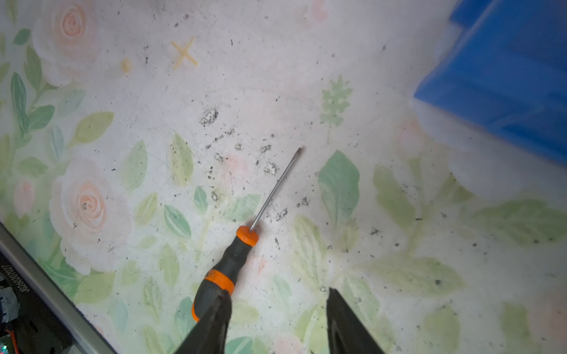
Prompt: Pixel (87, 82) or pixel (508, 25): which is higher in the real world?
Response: pixel (508, 25)

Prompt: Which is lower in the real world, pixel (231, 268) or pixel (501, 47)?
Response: pixel (231, 268)

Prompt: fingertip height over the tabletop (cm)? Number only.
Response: 6.7

